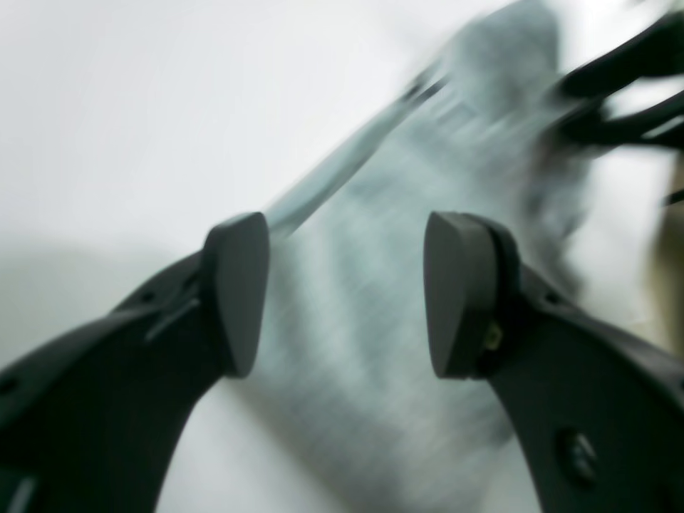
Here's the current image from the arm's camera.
blurred shirt in view = true
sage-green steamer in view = false
